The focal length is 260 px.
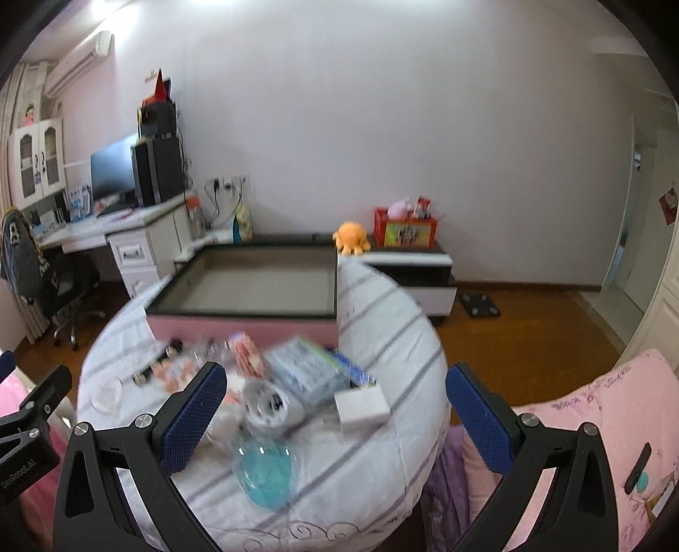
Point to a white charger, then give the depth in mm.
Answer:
(361,407), 239 mm

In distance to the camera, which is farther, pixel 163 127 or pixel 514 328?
pixel 514 328

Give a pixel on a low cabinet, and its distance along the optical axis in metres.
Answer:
(408, 263), 1.257 metres

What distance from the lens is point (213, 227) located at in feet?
4.935

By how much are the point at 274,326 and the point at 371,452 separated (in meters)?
0.186

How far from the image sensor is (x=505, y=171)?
1.324 meters

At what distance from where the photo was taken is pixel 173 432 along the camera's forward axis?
61mm

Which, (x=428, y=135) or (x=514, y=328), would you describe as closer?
(x=428, y=135)

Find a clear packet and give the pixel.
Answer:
[308, 374]

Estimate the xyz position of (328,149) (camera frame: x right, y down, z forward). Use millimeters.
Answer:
(-36, -783, 1303)

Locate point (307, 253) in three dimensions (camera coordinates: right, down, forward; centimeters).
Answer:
(-5.5, -7.5, 51.5)

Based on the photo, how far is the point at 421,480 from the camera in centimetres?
19.4

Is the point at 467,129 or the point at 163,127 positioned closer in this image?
the point at 163,127

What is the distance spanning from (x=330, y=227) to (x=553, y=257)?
1895 millimetres

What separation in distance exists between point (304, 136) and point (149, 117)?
88.8cm

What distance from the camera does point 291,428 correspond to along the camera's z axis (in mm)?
236

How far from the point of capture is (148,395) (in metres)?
0.246

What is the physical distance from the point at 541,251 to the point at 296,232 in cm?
190.1

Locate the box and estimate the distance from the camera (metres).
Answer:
(255, 288), 0.453 metres

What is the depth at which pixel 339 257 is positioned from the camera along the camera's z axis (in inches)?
21.90

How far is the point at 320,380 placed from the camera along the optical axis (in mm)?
254
